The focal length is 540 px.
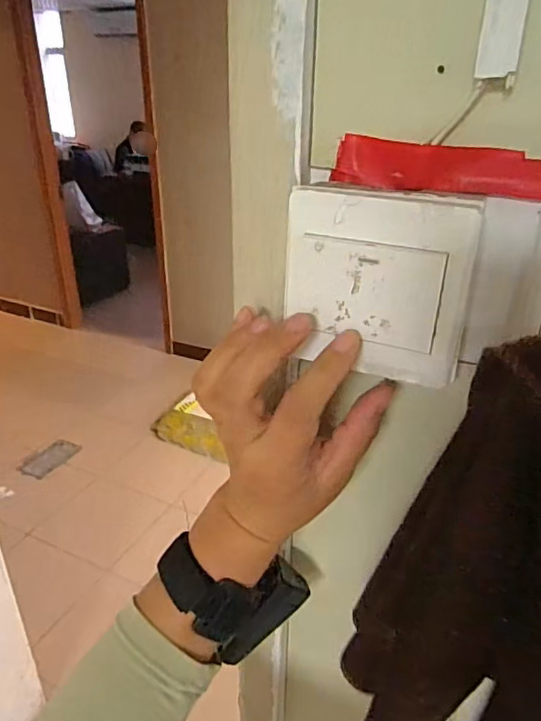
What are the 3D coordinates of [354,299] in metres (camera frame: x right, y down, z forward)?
(0.039, -0.029, 0.253)

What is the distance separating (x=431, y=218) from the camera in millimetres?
227

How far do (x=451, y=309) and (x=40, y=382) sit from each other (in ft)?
8.927

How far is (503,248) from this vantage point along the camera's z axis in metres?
0.258

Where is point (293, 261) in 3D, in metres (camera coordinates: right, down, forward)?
(0.011, -0.048, 0.260)

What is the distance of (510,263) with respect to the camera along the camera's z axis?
25.9 centimetres

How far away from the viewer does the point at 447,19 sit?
0.754 feet

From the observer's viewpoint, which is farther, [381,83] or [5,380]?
[5,380]

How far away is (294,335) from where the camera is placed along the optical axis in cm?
24.8

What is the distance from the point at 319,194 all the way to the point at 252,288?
0.268ft

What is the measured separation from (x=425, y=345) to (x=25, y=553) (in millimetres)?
2272

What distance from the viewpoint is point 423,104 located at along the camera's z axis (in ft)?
0.802

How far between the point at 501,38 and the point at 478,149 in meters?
0.045

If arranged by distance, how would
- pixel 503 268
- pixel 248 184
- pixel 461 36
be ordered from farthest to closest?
pixel 248 184, pixel 503 268, pixel 461 36

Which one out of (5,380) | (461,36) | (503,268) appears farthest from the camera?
(5,380)

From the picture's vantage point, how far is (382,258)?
238 millimetres

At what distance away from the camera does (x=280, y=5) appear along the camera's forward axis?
0.800ft

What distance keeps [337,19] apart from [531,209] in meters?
0.126

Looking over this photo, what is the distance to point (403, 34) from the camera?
24.0cm

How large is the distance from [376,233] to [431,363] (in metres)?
0.066

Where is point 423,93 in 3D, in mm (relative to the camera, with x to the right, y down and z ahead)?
(69, -121, 243)

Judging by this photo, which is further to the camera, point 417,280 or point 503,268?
point 503,268
